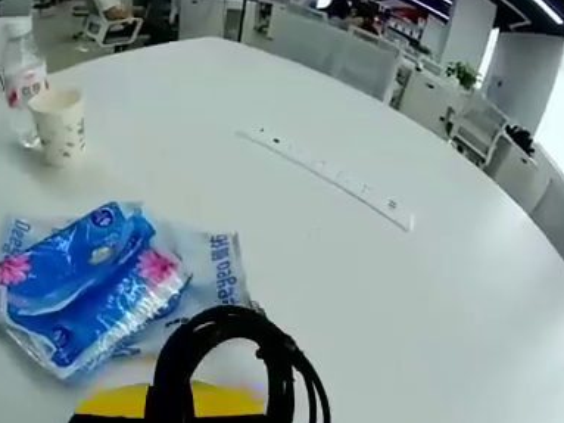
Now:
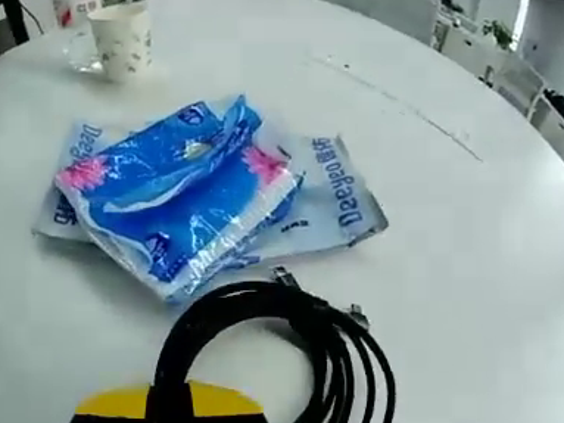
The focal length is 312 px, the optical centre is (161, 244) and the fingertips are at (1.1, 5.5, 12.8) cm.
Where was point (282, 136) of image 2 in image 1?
[178, 239]
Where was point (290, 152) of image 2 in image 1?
[182, 254]
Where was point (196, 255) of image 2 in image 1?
[90, 345]
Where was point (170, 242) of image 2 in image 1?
[71, 333]
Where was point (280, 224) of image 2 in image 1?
[165, 320]
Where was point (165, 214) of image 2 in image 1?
[67, 313]
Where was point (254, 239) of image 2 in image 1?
[139, 333]
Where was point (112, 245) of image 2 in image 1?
[25, 337]
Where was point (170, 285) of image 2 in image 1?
[67, 368]
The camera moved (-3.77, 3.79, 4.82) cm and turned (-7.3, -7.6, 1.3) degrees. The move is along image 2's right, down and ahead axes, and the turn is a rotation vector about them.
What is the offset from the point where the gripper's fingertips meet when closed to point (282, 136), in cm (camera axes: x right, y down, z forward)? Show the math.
In image 1: (178, 239)
Lens distortion: too large to triangulate
Estimated depth ≈ 21.9 cm
Right of the camera ≈ 9.4 cm
Down from the camera ≈ -8.4 cm
From the fingertips = (right, down, depth) − fingertips = (9.4, -8.4, 21.9) − (1.1, 5.5, 12.8) = (8.3, -13.9, 9.1) cm
Between the fingers? no
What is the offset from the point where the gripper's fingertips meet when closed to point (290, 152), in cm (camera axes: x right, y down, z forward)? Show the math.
In image 1: (182, 254)
Lens distortion: too large to triangulate
Estimated depth ≈ 20.8 cm
Right of the camera ≈ 9.5 cm
Down from the camera ≈ -6.8 cm
From the fingertips = (right, down, depth) − fingertips = (9.5, -6.8, 20.8) − (1.1, 5.5, 12.8) = (8.4, -12.3, 8.0) cm
Between the fingers? no
